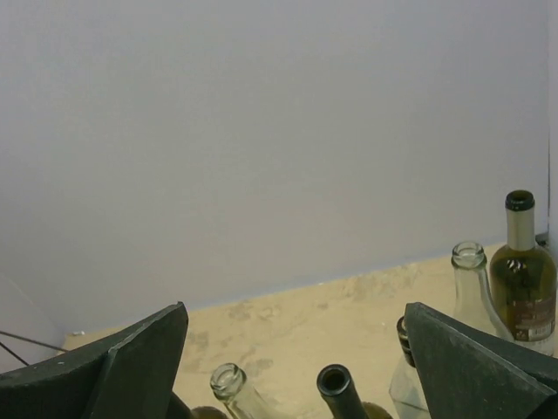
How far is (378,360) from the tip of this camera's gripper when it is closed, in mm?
552

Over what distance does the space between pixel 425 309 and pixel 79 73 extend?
2.336 feet

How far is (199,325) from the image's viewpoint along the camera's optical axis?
0.872m

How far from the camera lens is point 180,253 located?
84.7 cm

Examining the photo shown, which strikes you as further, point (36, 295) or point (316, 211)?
point (36, 295)

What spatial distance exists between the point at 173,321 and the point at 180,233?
2.334ft

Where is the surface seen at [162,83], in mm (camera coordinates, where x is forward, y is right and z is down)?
(653, -196, -213)

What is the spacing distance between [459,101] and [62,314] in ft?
3.417

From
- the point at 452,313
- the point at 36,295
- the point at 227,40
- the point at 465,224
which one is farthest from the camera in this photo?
the point at 36,295

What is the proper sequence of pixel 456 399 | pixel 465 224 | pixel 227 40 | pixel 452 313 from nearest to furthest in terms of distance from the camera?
pixel 456 399, pixel 227 40, pixel 452 313, pixel 465 224

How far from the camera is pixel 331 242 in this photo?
0.789m

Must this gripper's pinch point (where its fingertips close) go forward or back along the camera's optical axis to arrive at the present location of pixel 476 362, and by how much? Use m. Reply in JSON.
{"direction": "back", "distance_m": 0.060}

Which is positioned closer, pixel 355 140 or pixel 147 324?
pixel 147 324

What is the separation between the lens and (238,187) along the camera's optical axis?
2.443ft

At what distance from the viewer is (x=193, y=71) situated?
25.05 inches

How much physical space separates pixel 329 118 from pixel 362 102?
6.2 centimetres

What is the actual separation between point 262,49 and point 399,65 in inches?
8.64

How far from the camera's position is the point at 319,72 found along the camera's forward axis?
0.614m

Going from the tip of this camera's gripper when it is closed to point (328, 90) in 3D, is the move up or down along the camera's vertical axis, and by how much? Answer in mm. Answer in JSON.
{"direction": "up", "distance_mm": 236}

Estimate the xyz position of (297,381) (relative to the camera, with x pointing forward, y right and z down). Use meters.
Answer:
(0.656, 0.033, 0.300)

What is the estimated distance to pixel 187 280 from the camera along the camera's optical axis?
887mm

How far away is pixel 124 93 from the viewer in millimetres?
670

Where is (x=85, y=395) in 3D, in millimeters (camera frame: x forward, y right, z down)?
(77, -39, 37)

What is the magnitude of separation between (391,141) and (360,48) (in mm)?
168

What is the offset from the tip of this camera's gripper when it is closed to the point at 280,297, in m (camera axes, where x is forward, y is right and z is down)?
(0.703, -0.002, 0.159)

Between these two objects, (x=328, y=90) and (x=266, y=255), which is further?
(x=266, y=255)

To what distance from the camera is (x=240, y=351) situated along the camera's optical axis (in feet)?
2.500
